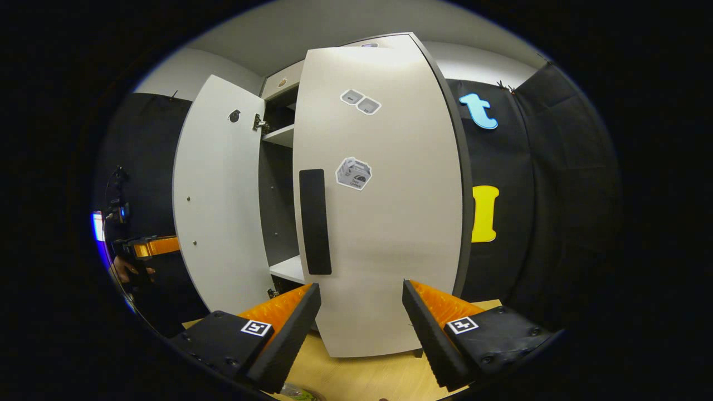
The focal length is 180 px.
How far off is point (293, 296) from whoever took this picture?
About 11 cm.
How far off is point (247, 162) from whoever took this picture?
About 39 cm.
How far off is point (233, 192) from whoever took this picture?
About 36 cm.
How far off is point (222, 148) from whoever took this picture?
About 32 cm.
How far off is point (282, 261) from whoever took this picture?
About 51 cm.
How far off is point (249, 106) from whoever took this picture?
About 36 cm.
